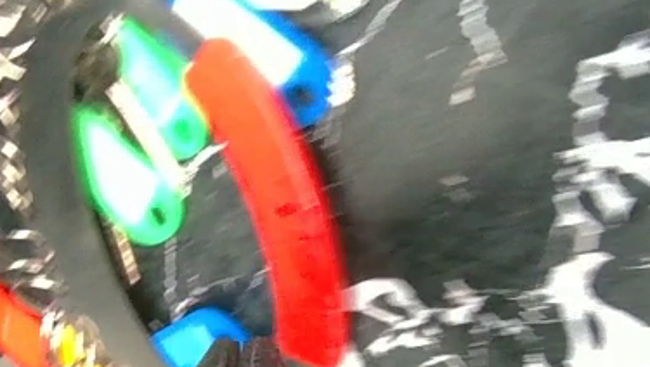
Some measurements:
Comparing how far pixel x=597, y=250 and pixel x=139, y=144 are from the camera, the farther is pixel x=139, y=144.
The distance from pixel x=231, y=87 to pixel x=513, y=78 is 6.0 cm.
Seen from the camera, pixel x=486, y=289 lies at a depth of 16.7 cm.
